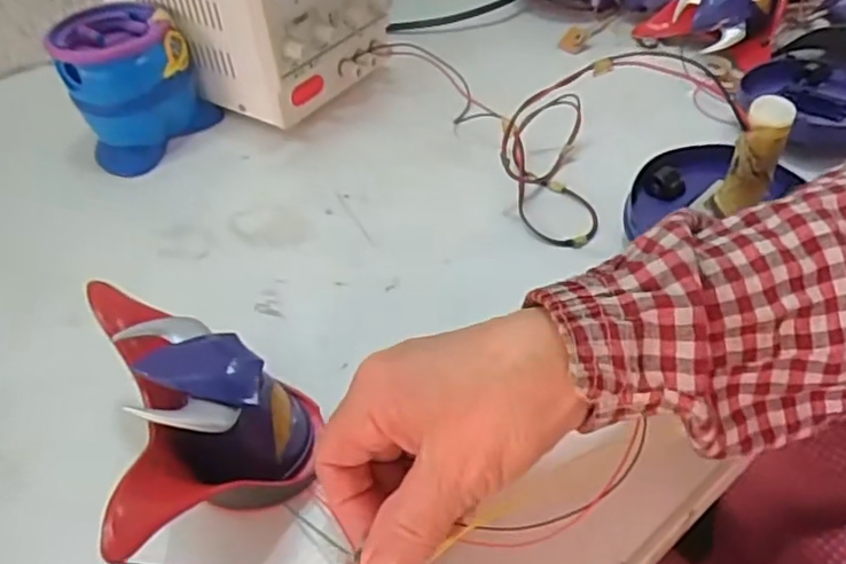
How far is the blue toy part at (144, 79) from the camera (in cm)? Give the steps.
Edges: (73, 12), (152, 170)
Physical size ~ 12.1 cm
Size in pixels = sqrt((152 - 73)**2 + (170 - 12)**2) = 177 px
Focal length ~ 690 px
Depth = focal length * physical size / size in pixels = 690 * 12.1 / 177 = 47.2 cm
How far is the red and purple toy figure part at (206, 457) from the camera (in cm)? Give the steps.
Edges: (110, 285), (111, 563)
Physical size ~ 11.7 cm
Size in pixels = sqrt((111 - 110)**2 + (563 - 285)**2) = 278 px
Depth = focal length * physical size / size in pixels = 690 * 11.7 / 278 = 29.0 cm
